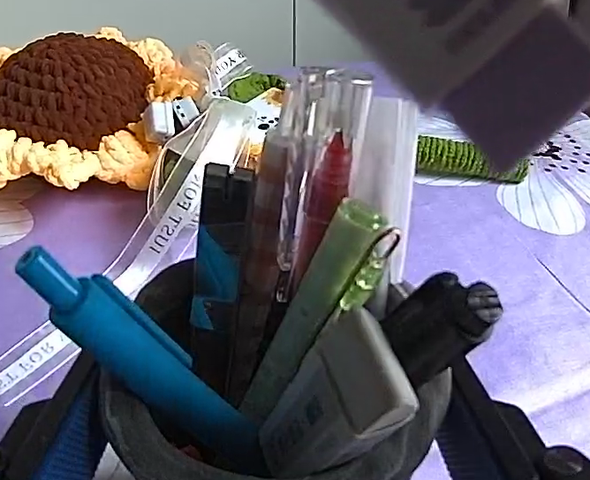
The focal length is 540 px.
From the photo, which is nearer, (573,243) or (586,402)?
(586,402)

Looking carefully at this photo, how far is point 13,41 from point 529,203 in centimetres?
62.3

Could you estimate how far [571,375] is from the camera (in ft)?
0.717

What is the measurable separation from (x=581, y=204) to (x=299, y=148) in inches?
12.11

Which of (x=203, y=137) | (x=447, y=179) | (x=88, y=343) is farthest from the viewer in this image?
(x=447, y=179)

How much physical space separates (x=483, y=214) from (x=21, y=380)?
0.276 metres

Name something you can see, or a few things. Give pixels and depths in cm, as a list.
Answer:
- grey correction tape (336, 395): 7.9 cm
- crocheted sunflower (65, 104): 31.1 cm
- teal pen (137, 352): 8.9 cm
- black marker (444, 316): 7.8 cm
- red pen (329, 183): 10.1 cm
- green pen (319, 287): 9.7 cm

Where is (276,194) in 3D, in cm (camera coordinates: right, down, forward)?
(-0.3, -0.9, 10.2)

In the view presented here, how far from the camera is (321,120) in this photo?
101 mm

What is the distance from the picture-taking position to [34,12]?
1.922 feet

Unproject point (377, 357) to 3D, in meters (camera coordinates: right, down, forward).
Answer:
(0.012, 0.016, 0.074)

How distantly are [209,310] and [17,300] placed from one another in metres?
0.189

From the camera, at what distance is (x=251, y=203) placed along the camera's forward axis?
0.105 meters

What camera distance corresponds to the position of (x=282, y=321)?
0.337 ft

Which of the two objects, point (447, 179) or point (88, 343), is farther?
point (447, 179)

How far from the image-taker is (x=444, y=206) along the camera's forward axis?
0.332 metres

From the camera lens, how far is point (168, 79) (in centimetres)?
34.9

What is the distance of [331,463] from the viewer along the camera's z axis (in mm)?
84
